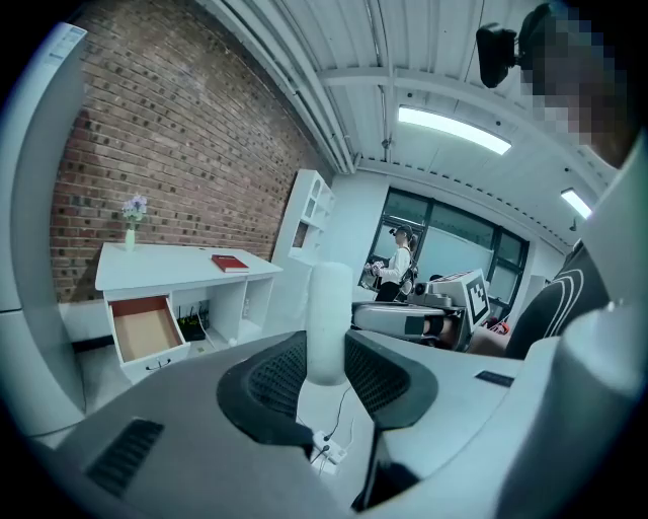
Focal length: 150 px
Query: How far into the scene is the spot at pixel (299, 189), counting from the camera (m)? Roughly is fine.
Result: roughly 2.1 metres
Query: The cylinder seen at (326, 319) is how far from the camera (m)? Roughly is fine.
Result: roughly 0.1 metres
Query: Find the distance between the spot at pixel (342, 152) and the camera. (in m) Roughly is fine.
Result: roughly 2.4 metres
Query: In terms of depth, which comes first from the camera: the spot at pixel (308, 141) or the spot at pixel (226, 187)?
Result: the spot at pixel (226, 187)
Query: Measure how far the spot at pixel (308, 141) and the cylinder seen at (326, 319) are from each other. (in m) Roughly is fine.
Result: roughly 2.7 metres
